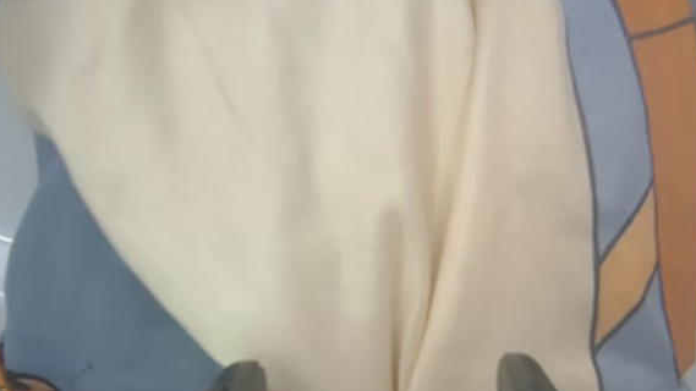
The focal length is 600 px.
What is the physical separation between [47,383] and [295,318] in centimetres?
9.5

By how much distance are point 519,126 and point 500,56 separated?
1.3 centimetres

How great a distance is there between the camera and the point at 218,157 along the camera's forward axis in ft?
0.349

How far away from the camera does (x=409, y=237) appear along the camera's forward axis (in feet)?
0.352

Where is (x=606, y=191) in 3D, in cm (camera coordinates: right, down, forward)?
(5.4, -0.1, 12.3)

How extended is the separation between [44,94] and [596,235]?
10.7 cm

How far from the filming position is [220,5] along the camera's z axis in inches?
4.20

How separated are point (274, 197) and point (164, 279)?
2.5 cm

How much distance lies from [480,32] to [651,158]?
1.90 inches

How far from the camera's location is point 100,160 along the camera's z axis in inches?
4.21

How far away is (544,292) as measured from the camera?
0.389ft

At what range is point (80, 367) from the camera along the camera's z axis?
15.2 cm

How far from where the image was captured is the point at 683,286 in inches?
5.28

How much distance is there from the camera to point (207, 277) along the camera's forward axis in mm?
107

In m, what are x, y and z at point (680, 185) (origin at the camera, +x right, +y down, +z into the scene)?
(0.075, -0.003, 0.131)

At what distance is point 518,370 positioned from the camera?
0.088 meters

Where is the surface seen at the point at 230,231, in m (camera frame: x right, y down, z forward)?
(-0.020, 0.006, 0.106)

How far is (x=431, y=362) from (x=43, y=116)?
8.1 cm
